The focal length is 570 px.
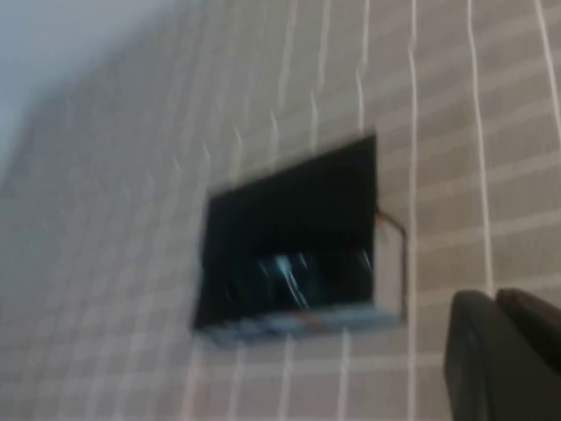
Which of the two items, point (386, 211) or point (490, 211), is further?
point (386, 211)

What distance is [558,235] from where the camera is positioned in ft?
1.042

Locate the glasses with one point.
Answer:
(292, 275)

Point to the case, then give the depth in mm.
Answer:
[296,207], 402 mm

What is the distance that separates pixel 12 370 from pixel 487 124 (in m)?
0.598

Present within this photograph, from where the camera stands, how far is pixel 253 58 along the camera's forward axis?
0.627 m

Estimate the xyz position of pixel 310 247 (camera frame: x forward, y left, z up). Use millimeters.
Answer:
(380, -20, -24)

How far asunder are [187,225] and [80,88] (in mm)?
484

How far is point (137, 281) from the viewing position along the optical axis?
0.589m

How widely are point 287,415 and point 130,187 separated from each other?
1.291 ft

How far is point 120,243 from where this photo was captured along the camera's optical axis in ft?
2.121

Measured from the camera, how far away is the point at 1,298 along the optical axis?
2.593 feet

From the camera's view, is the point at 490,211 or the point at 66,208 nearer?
the point at 490,211

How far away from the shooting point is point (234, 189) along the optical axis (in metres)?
0.459

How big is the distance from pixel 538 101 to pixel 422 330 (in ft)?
0.526

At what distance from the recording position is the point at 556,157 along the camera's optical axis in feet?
1.113

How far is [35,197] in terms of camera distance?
86.8cm

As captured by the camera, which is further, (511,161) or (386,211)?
(386,211)

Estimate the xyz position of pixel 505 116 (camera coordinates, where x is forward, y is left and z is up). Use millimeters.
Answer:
(375, -144, 60)
